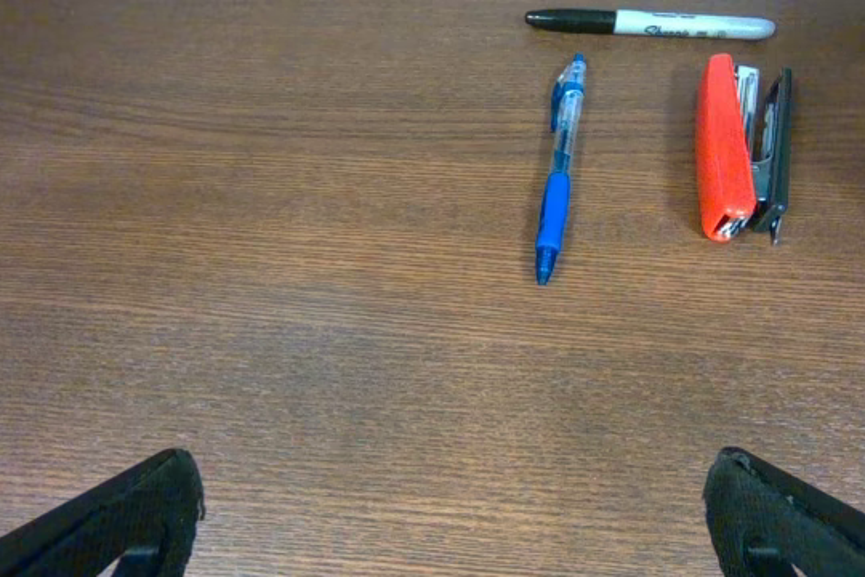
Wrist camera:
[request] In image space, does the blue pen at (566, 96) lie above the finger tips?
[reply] Yes.
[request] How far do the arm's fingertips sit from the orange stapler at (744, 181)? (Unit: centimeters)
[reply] The separation between the fingertips and the orange stapler at (744, 181) measures 19 cm.
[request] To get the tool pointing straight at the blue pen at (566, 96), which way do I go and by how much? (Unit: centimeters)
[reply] Along its own axes, the gripper should go toward the blue pen at (566, 96) by 6 cm right and 4 cm up.
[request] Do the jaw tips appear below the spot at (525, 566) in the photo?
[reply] No.
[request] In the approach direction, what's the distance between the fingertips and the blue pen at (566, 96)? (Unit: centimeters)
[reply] The along-axis distance from the fingertips to the blue pen at (566, 96) works out to 21 cm.
